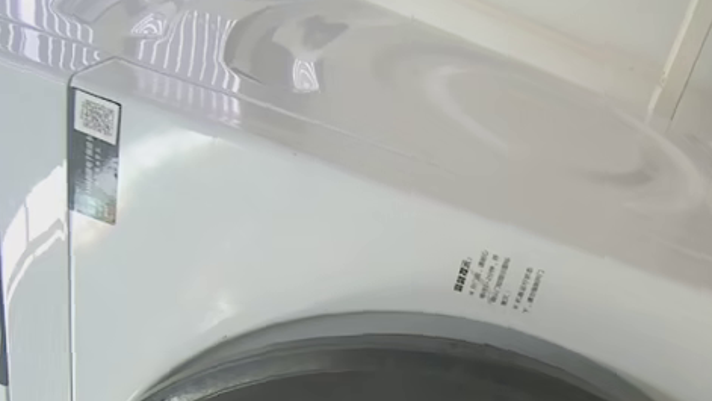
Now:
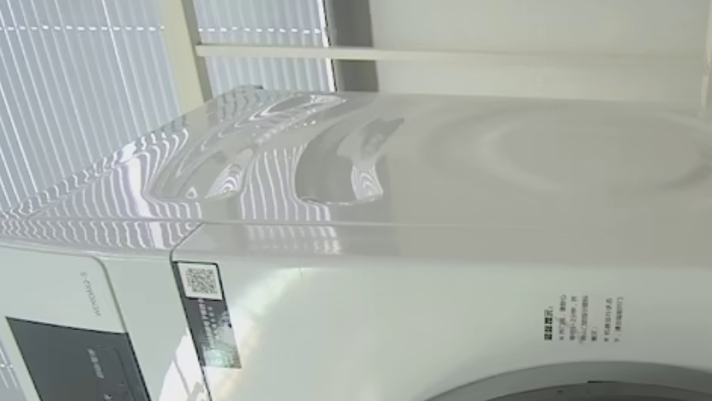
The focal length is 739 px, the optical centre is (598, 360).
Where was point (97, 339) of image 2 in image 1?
out of view
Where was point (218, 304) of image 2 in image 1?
[108, 148]
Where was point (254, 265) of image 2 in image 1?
[160, 119]
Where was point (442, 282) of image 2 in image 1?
[364, 200]
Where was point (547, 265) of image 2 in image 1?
[478, 216]
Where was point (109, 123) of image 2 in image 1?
out of view
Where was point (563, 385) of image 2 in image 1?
[460, 339]
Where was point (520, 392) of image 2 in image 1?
[414, 335]
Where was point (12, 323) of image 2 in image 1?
out of view
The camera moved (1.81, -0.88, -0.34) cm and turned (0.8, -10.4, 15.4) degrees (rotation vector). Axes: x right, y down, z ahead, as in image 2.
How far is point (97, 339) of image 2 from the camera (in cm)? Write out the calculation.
Same point in image 1: out of view, so can't triangulate
Depth ≈ 43.6 cm
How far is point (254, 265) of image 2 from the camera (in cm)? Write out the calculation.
Same point in image 1: (160, 119)
Lens distortion: small
With the camera's turn undone = (160, 119) rotated by (-0.8, 10.4, -15.4) degrees = (284, 247)
Parallax in x = 284 − 254 = 30 px
Pixels from centre = 284 − 598 = -314 px
Depth = (focal length × move right − pixels from centre × move ahead) ÷ parallax = (739 × 1.81 − (-314) × (-0.34)) ÷ 30 = (1337.59 − 106.76) ÷ 30 = 1230.83 ÷ 30 = 41.0 cm
